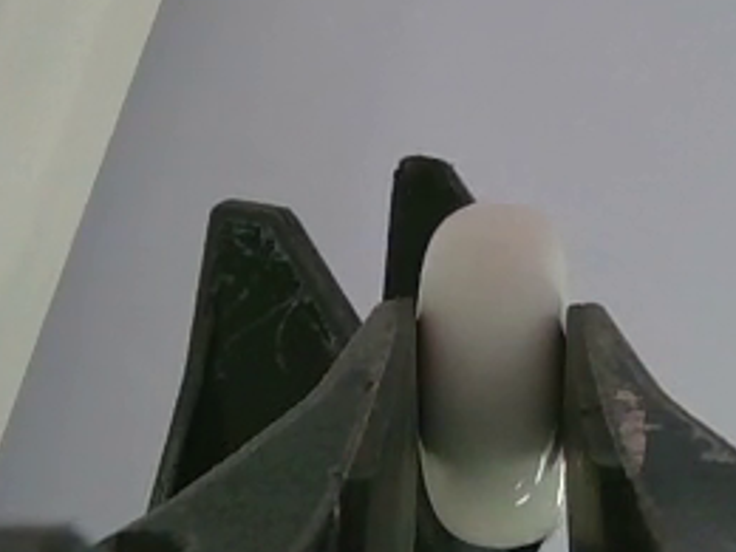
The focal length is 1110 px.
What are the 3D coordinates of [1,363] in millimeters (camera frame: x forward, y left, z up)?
(594, 185, -43)

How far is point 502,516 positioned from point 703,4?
0.71 metres

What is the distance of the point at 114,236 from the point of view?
2.486 ft

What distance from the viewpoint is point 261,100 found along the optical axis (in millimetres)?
759

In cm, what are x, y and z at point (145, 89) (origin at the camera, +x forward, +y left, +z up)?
(74.9, 14.6, 12.5)

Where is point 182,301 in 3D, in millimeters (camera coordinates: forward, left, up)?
(769, 123, -16)

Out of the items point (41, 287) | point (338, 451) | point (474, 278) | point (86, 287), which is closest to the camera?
point (338, 451)

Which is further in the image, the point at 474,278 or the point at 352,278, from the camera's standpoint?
the point at 352,278

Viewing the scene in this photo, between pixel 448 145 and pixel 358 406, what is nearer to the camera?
pixel 358 406

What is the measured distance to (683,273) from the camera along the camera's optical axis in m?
0.80

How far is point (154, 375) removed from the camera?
2.532ft

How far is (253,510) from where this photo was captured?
0.280ft

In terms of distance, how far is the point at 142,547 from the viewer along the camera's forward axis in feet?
0.25

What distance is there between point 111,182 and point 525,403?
643 mm

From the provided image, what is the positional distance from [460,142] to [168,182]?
0.657 ft

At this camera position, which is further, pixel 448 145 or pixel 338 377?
pixel 448 145

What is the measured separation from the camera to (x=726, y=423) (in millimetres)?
820

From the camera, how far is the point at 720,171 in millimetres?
799

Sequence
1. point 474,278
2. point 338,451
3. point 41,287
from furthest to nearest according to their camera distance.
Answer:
point 41,287
point 474,278
point 338,451

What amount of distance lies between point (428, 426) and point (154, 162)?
63.4cm

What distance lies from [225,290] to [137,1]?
43.5 centimetres

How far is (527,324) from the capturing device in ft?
0.47

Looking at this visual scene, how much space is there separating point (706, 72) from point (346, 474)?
0.76 metres
